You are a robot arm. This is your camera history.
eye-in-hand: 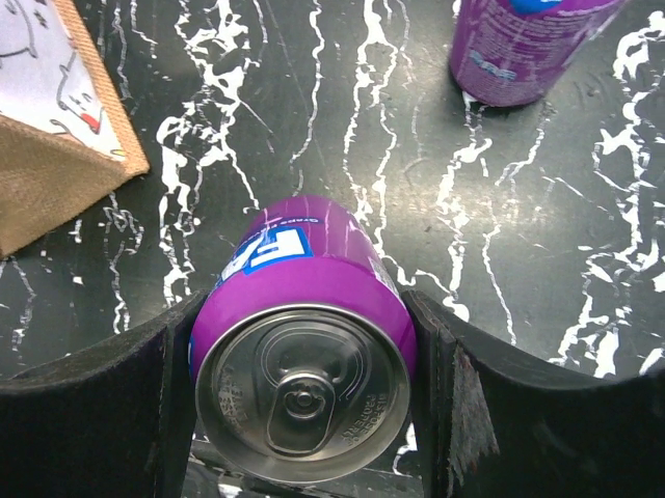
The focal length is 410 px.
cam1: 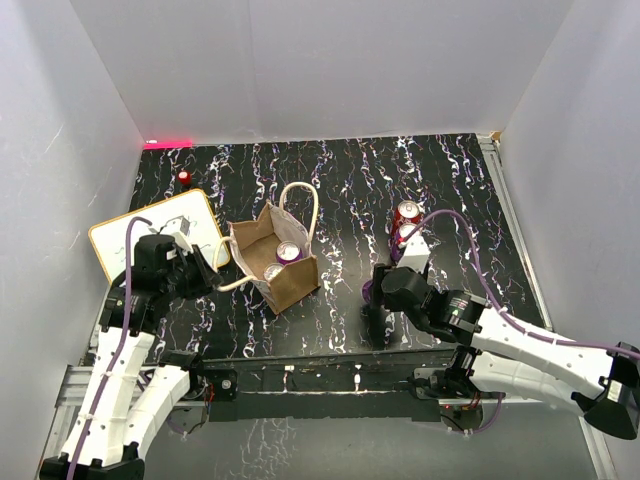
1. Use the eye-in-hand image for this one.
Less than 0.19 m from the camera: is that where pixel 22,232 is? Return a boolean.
False
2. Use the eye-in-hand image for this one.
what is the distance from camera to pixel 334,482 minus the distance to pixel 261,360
About 0.153 m
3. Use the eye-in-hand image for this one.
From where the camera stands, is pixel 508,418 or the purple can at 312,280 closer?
Pixel 508,418
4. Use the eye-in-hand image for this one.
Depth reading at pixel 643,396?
About 0.043 m
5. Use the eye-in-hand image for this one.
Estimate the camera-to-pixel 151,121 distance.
About 0.280 m
